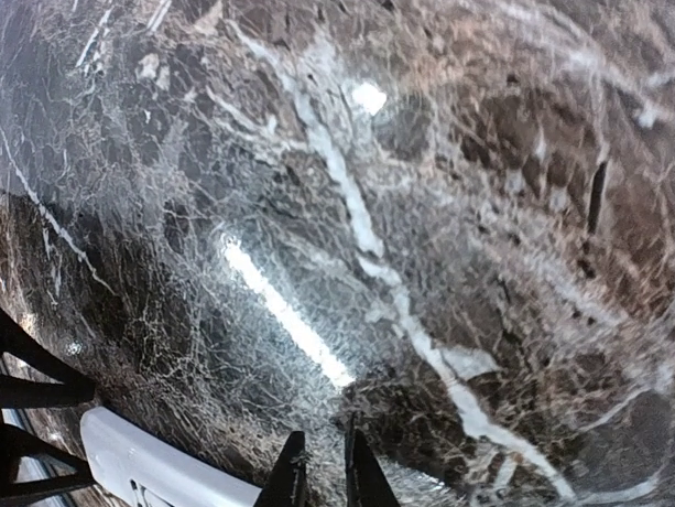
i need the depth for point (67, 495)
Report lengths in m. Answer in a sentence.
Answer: I'd say 0.231m.
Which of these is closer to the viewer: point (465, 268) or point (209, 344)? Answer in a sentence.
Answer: The closer one is point (465, 268).
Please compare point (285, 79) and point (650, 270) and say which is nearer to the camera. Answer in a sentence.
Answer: It's point (650, 270).
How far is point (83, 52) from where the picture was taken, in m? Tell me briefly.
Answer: 0.155m or so.
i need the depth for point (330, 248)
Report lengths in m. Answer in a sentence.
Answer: It's about 0.099m away.
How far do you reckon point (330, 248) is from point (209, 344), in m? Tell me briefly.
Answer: Somewhere around 0.058m.
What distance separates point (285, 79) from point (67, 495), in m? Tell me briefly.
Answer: About 0.377m.
